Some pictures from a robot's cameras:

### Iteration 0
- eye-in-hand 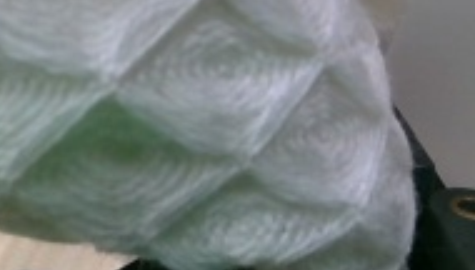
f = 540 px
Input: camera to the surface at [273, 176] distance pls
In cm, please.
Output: 5.9 cm

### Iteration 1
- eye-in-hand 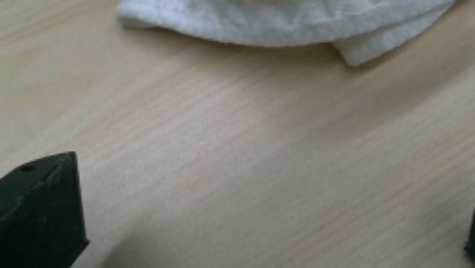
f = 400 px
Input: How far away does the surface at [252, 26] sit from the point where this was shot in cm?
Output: 11.9 cm
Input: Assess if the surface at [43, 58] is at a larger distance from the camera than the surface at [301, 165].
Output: yep
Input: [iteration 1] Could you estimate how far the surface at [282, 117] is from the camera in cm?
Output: 11.7 cm
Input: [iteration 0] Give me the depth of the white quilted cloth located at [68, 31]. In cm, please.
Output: 4.9 cm
